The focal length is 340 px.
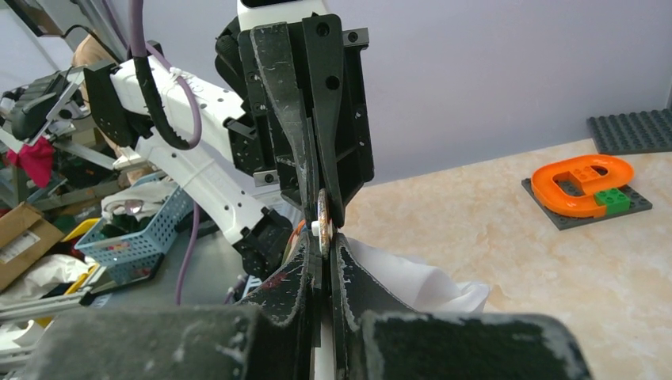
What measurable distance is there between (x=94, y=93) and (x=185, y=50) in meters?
0.32

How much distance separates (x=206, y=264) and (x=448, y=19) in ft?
2.21

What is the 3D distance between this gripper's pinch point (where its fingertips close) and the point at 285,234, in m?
0.39

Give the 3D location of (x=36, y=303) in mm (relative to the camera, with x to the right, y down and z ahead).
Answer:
(-673, 250, 761)

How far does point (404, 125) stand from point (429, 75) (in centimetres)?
11.4

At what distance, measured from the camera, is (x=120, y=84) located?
1.286 ft

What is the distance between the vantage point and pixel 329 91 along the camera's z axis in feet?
0.59

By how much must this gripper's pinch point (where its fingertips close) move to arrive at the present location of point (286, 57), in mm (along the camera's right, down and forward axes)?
(-23, -95, 39)

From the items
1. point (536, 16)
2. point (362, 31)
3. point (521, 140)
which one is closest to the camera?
point (362, 31)

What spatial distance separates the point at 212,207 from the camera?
0.49 m

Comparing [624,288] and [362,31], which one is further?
[624,288]

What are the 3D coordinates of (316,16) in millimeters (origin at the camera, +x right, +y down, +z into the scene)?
(-11, -97, 188)

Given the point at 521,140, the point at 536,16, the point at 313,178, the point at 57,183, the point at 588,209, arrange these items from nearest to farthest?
the point at 313,178 → the point at 588,209 → the point at 536,16 → the point at 521,140 → the point at 57,183

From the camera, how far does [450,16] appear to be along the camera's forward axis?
611 millimetres

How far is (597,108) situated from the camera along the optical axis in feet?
2.25

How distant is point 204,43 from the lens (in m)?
0.67

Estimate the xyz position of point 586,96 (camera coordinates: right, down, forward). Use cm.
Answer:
(49.7, -19.1, 67.4)

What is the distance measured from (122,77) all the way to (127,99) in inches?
0.97

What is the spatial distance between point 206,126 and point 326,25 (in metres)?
0.23

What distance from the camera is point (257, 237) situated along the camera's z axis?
501 mm

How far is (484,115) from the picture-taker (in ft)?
2.34

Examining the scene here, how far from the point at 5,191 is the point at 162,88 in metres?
3.51

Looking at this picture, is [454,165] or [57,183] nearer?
[454,165]

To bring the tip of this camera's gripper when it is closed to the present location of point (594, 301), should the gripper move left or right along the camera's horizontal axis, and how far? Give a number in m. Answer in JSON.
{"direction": "right", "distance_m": 0.324}

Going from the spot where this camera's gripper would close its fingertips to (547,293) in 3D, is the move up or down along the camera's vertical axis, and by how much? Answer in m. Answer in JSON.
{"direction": "down", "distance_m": 0.112}

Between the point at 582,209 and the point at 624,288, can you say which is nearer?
the point at 624,288

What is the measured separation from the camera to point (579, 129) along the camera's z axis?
71.4 cm
